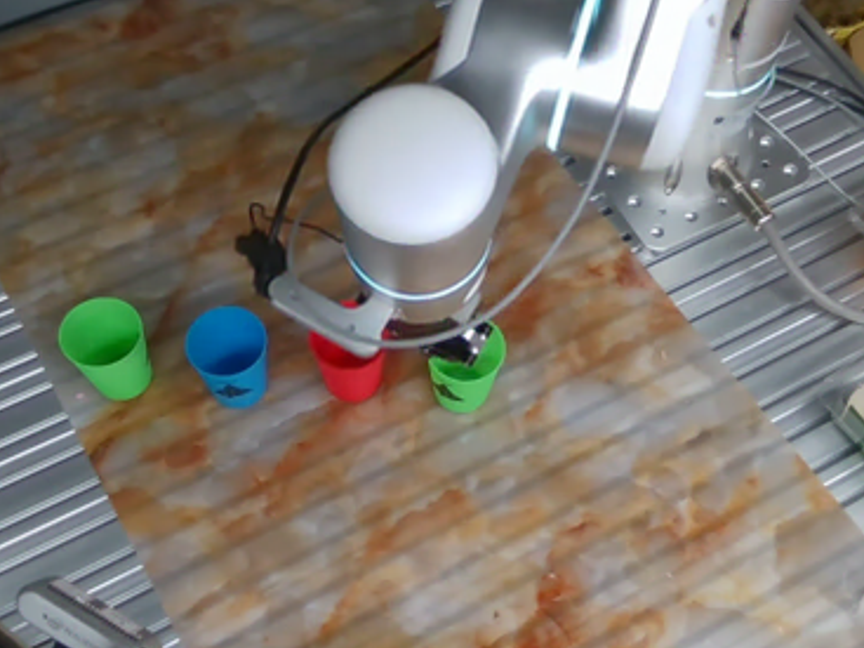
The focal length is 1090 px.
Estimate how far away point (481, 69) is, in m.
0.622
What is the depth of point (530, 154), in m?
0.650
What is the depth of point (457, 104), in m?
0.574
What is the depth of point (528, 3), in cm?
64.5
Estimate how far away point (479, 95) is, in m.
0.580
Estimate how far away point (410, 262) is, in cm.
62.6
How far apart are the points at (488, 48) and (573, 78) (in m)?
0.054
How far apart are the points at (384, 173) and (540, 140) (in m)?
0.127
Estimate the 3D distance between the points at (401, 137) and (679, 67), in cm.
18.2
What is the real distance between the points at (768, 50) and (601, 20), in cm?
46.7
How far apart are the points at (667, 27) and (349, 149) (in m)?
0.206
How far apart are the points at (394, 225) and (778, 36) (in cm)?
62.0
